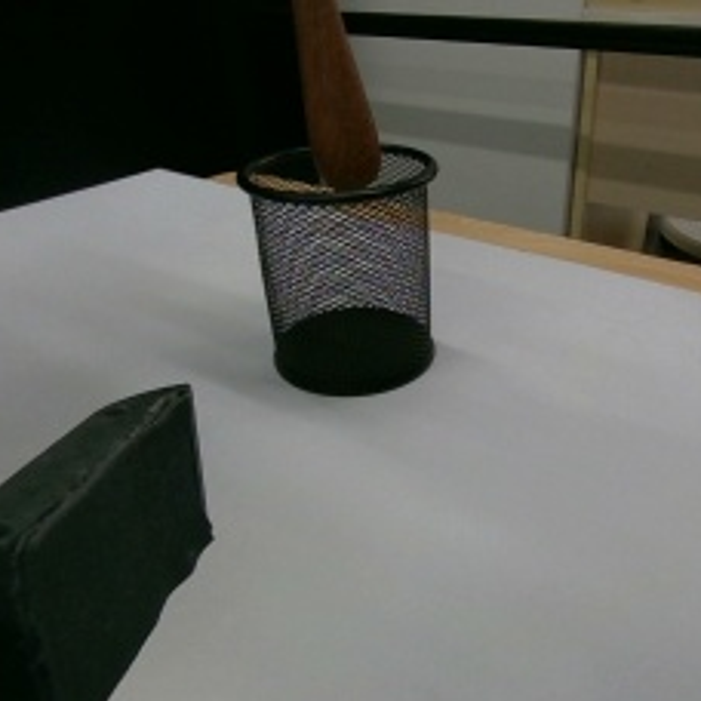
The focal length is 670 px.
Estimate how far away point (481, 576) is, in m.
0.226
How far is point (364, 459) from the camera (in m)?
0.279
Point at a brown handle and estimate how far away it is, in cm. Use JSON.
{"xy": [339, 115], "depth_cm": 28.7}
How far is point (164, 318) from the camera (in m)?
0.389
